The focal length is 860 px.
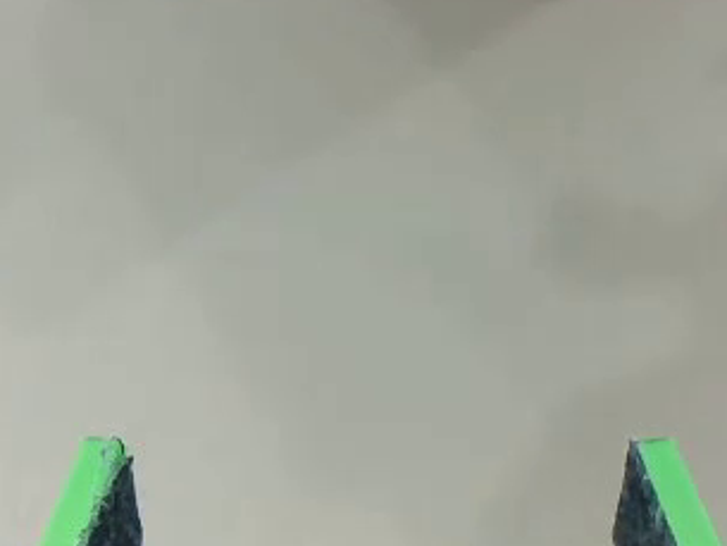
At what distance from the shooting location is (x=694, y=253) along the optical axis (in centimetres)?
46.5

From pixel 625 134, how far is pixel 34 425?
0.37 m

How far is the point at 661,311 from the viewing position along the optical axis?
463 millimetres

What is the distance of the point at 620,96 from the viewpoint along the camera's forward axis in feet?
1.54

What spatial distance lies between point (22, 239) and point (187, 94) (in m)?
0.12

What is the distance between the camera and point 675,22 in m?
0.47

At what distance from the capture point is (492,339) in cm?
46.2

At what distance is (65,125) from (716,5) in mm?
388

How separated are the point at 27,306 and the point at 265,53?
7.69 inches

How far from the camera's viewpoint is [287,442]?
45.9 centimetres

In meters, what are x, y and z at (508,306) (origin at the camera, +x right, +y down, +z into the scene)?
(0.079, 0.018, 0.463)

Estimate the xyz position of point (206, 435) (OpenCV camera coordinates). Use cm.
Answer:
(-8.6, 8.8, 45.9)

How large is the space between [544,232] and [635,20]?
13.9 cm

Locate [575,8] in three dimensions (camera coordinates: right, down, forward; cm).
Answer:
(12.2, -15.3, 47.2)

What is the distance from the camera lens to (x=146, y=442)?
1.507 feet

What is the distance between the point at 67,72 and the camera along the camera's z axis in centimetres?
45.9

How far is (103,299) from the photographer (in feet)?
1.52

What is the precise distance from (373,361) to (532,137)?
5.97 inches
